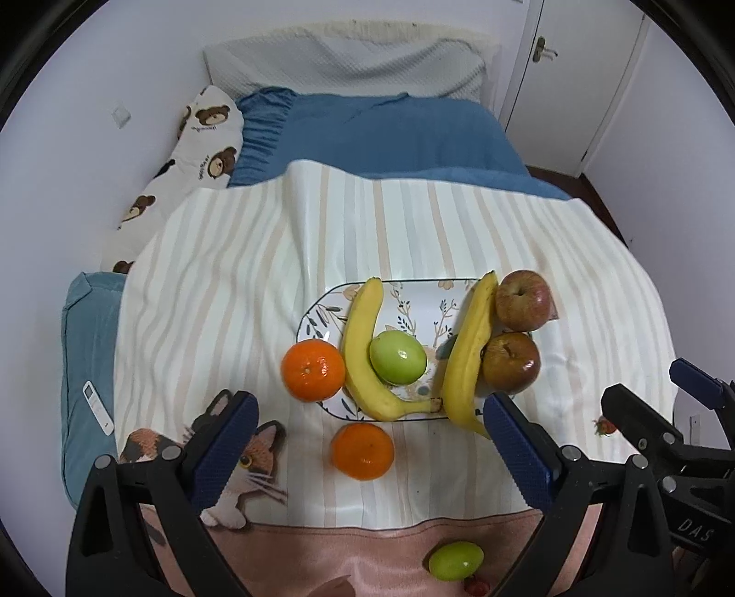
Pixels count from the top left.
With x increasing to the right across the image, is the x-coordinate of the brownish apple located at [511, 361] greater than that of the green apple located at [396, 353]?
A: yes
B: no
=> A
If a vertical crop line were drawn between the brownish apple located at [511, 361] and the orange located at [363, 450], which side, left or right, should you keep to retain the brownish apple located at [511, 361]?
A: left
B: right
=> B
